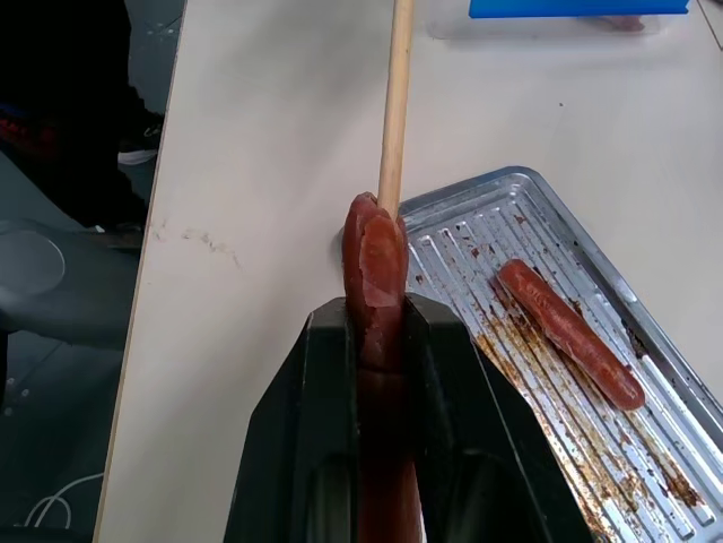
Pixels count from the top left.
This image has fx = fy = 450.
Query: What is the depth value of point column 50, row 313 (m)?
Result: Its depth is about 0.383 meters.
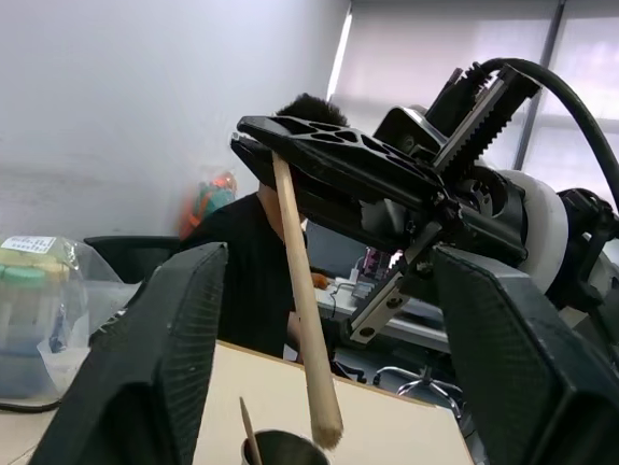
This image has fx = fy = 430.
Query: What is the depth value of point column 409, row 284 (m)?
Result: Its depth is about 0.157 meters.
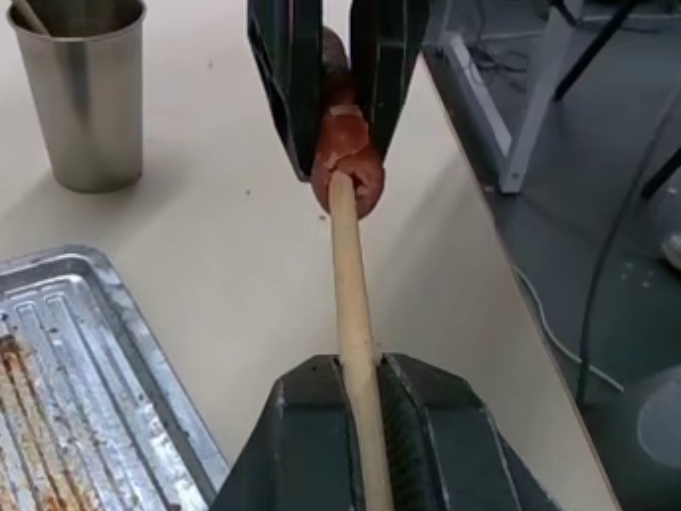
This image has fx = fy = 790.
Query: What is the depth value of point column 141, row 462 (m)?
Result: Its depth is about 0.273 meters.
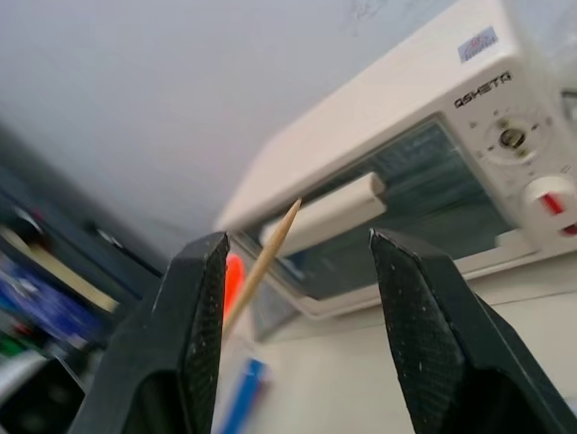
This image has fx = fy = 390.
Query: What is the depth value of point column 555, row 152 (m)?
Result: Its depth is about 0.270 meters.
